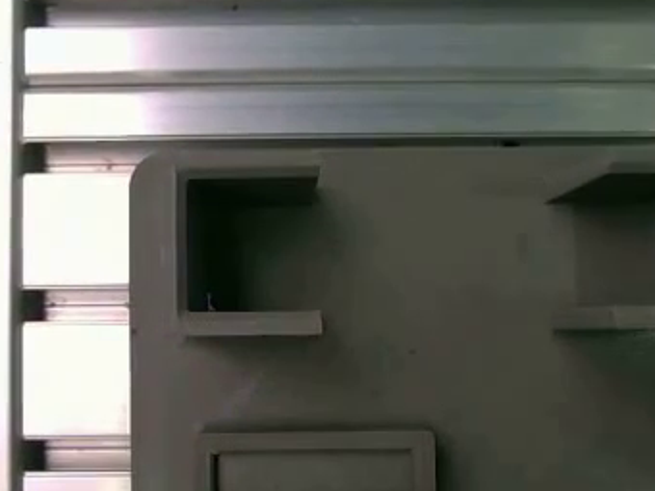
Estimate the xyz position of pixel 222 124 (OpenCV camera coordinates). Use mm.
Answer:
(-29, -33, 208)

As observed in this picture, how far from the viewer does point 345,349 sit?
197mm

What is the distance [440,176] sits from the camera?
0.20 metres

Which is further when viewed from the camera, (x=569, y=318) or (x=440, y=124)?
(x=440, y=124)

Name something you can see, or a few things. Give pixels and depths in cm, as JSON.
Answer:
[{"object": "grey fixture plate", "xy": [532, 416], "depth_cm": 19.8}]

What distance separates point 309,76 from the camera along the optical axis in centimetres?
21.2

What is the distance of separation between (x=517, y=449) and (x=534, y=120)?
0.09m

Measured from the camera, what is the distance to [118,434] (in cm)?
19.8

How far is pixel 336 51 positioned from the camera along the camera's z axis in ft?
0.70

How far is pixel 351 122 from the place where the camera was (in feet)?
0.69

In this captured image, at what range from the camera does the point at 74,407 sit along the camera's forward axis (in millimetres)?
198

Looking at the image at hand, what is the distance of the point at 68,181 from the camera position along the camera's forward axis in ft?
0.67

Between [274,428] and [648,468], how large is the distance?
0.10 meters

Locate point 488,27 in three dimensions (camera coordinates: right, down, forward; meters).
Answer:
(0.044, -0.059, 0.215)

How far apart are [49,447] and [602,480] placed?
0.15 meters

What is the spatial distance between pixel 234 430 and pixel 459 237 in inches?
3.01
